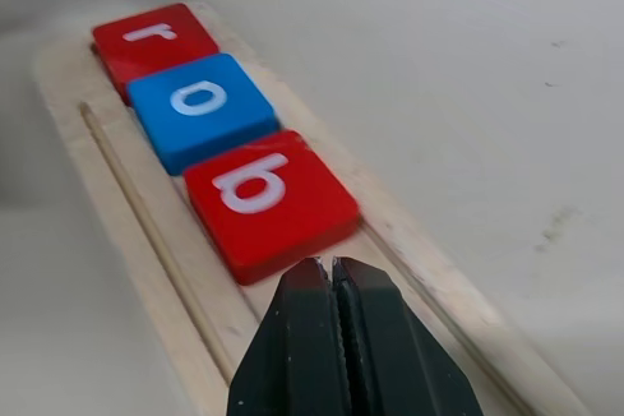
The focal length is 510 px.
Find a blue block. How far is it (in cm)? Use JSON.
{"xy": [200, 109], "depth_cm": 13.1}
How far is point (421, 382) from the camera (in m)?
0.06
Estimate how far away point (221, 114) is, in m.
0.13
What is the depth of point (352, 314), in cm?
7.6
